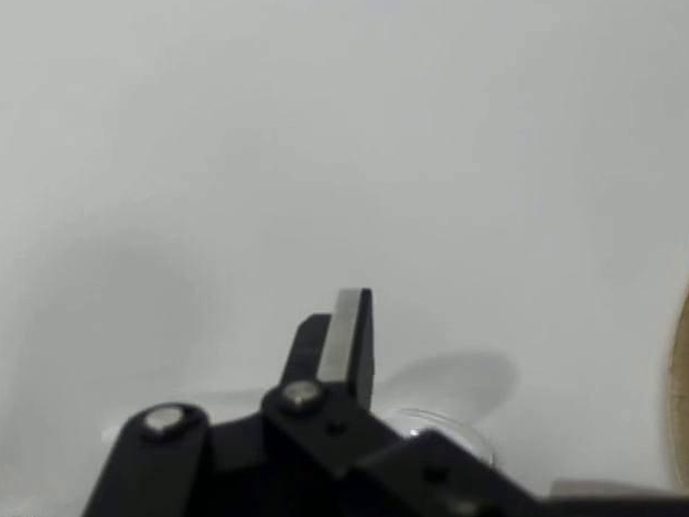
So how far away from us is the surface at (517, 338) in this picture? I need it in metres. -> 0.328
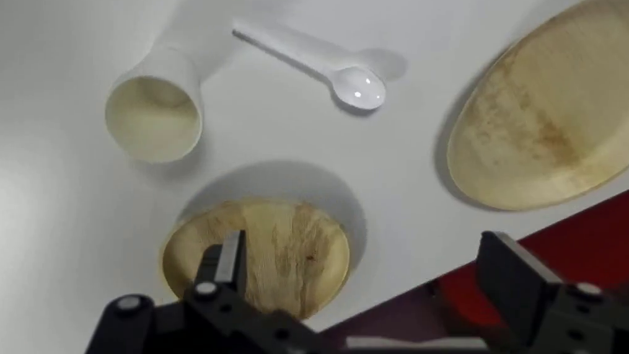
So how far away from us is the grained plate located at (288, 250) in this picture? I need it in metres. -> 0.560
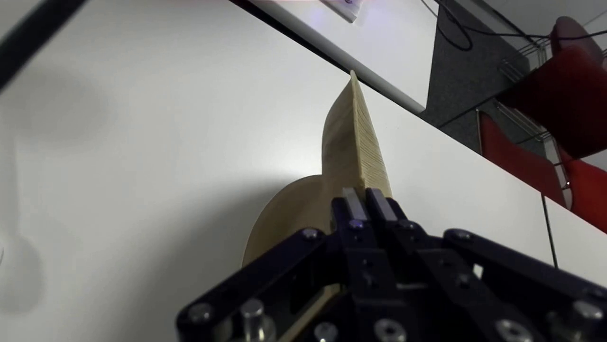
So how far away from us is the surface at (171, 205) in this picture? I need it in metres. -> 0.312
